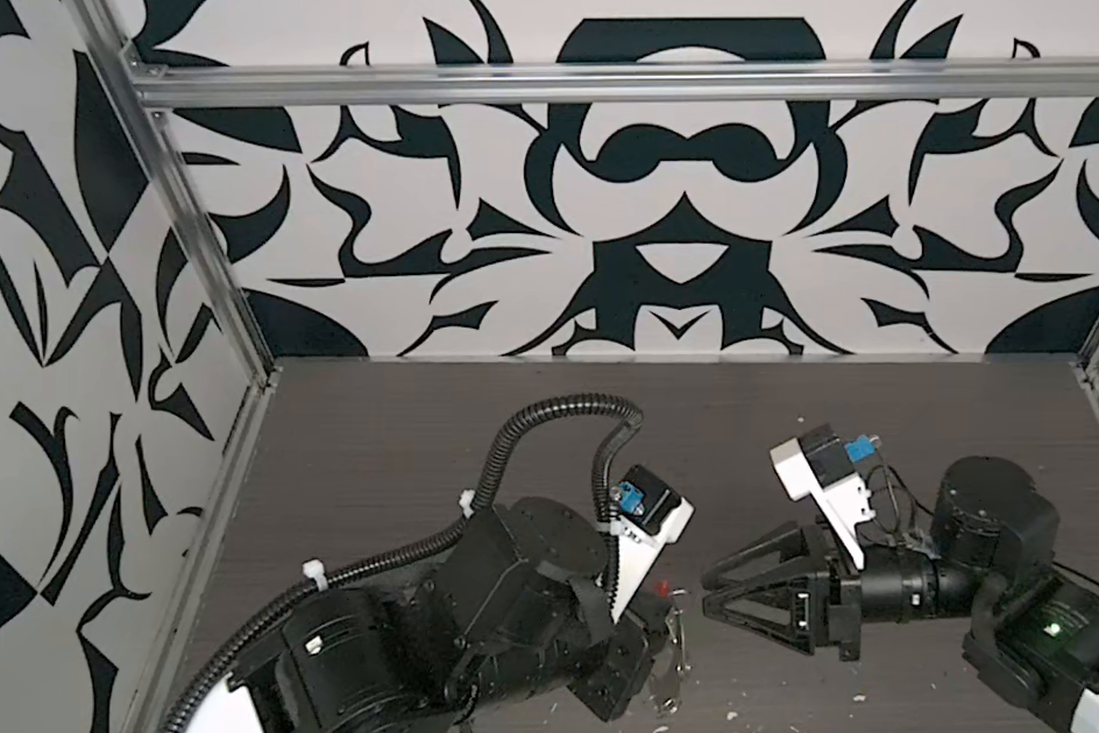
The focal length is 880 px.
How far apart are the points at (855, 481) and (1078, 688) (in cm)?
17.6
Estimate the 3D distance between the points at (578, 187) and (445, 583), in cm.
74.3
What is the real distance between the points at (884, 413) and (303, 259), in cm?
79.2
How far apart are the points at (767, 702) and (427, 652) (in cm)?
55.5
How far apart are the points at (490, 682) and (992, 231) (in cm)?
93.8
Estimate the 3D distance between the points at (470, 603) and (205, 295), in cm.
92.1
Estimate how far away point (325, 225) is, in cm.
110.7
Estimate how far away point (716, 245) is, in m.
1.14
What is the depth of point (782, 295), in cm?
120.0
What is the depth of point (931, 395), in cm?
124.7
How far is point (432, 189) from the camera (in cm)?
107.5
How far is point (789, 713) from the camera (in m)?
0.91
